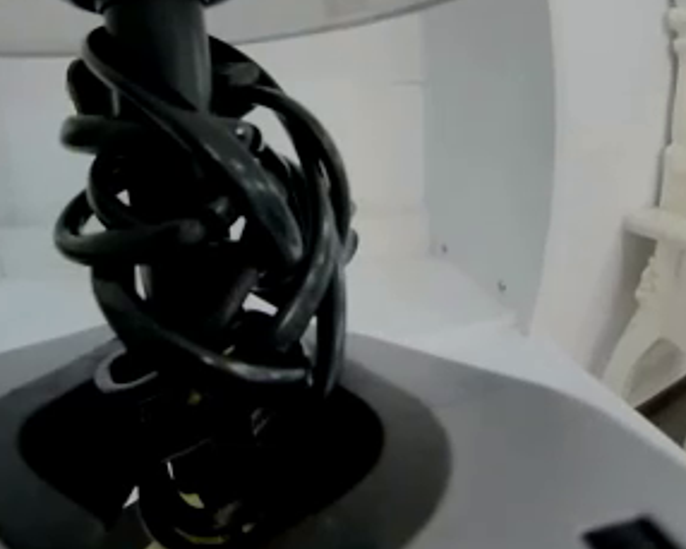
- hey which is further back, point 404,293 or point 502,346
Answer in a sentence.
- Point 404,293 lies farther out.
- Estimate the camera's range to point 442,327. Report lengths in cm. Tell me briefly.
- 43.4 cm from the camera.
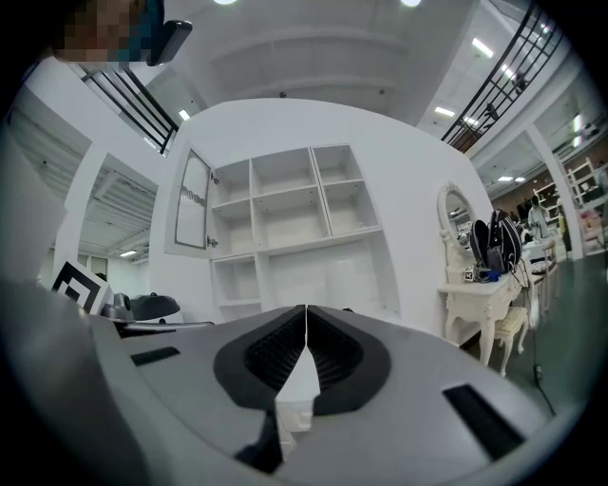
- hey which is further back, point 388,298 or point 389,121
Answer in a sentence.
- Point 389,121 lies farther out.
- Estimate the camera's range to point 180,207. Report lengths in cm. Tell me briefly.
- 55.5 cm from the camera.
